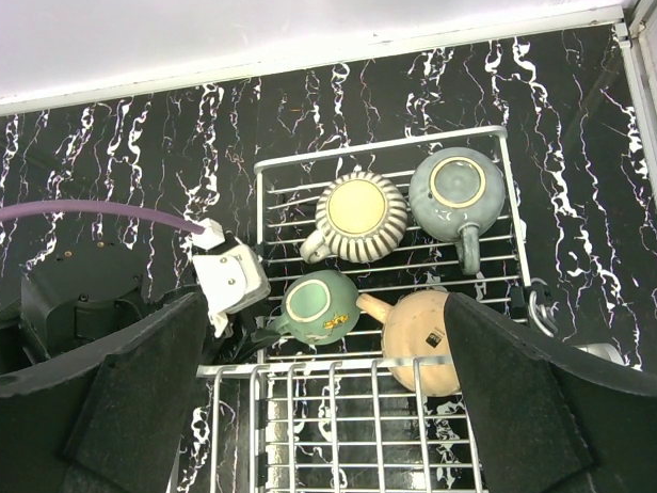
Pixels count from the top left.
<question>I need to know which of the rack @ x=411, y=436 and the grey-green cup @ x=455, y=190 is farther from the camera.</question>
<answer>the rack</answer>
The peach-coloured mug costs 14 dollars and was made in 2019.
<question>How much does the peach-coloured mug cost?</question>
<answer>The peach-coloured mug costs 14 dollars.</answer>
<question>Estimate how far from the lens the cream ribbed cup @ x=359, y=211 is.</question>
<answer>about 435 millimeters</answer>
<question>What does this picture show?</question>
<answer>Four upside-down mugs sit on a white wire rack on a black marble-patterned surface, with dark gripper fingers in the foreground.</answer>
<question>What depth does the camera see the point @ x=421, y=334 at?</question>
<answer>about 379 millimeters</answer>
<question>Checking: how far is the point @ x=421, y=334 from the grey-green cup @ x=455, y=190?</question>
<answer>about 144 millimeters</answer>
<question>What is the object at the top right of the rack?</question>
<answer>An upside-down grey mug</answer>
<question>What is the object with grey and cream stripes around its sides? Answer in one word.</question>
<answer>Mug</answer>
